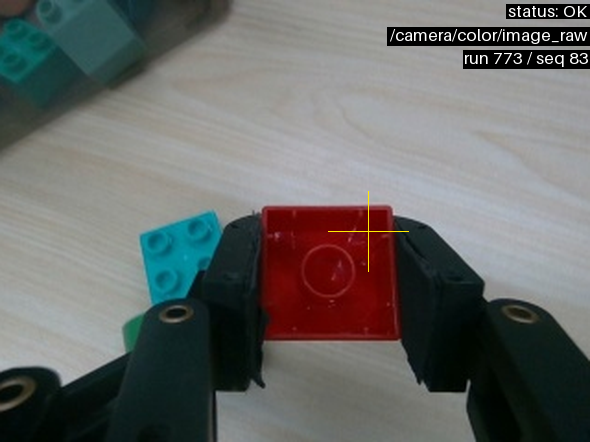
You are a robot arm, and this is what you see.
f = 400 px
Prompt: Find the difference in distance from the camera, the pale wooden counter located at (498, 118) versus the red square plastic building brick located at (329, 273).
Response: 9.7 centimeters

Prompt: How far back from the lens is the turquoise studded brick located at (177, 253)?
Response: 15.4 centimeters

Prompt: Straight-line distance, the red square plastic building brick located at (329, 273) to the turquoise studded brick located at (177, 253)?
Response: 7.8 centimeters

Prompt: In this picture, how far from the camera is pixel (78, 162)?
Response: 19.7 centimeters

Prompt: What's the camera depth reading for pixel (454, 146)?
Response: 18.9 centimeters

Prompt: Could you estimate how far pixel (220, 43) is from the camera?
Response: 22.4 centimeters

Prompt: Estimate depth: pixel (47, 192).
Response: 19.1 centimeters

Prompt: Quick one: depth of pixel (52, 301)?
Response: 16.9 centimeters

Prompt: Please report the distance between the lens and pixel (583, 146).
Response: 18.5 centimeters

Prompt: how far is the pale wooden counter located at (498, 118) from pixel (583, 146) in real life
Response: 3.9 centimeters

